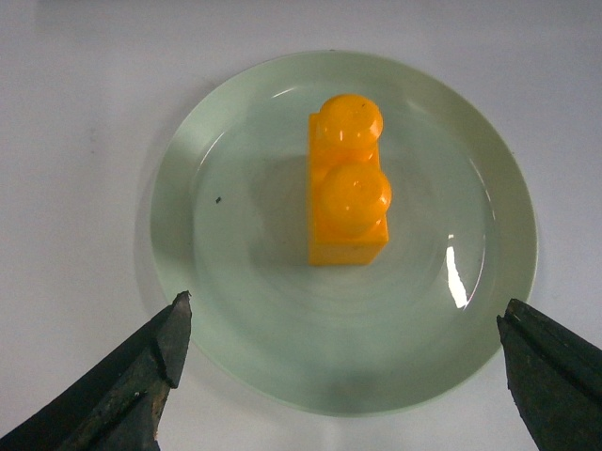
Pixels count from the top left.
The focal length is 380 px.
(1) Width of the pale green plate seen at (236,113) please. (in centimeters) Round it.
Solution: I'd estimate 19 cm.
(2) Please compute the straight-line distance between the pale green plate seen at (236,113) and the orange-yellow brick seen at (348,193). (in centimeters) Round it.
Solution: Straight line: 10 cm.
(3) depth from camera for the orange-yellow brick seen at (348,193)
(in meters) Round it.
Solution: 0.14 m, roughly.
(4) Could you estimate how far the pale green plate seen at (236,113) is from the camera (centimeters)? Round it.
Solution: The camera is 21 cm from the pale green plate seen at (236,113).
